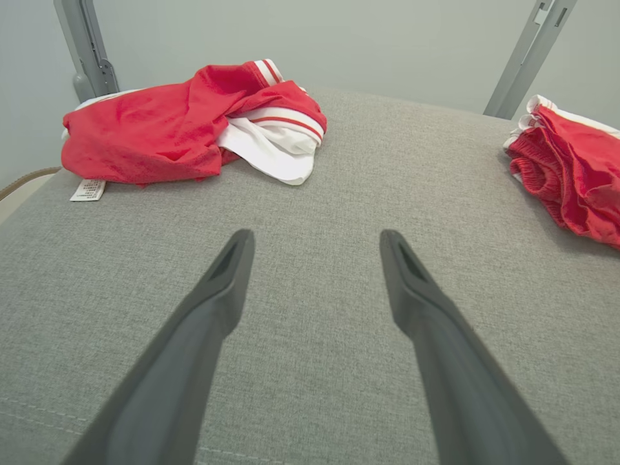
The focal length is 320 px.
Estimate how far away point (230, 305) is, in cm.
8.1
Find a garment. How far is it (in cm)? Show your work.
Pixel: (161, 133)
Endpoints: (63, 121), (326, 122)
Apparent size = √((326 − 63)² + (122 − 121)²) = 263 px
Real size ≈ 24.0 cm
Distance = focal length × real size ÷ apparent size = 320 × 24.0 ÷ 263 = 29.2 cm
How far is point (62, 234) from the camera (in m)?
0.235
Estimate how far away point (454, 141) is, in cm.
37.6
